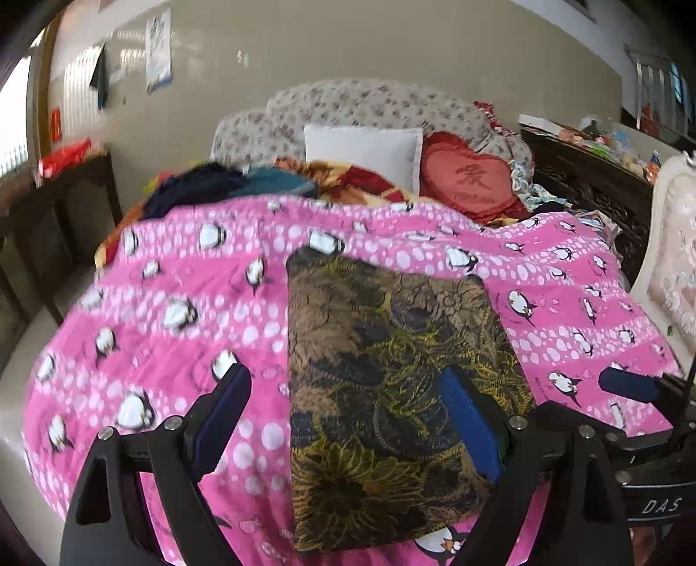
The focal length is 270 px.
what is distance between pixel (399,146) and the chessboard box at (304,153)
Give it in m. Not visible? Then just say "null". null
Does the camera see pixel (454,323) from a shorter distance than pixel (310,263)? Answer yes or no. Yes
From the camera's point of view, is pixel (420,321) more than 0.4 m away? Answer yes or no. No
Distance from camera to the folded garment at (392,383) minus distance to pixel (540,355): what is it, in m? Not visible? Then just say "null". -0.049 m
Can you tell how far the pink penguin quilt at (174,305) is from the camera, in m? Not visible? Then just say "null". 0.282 m
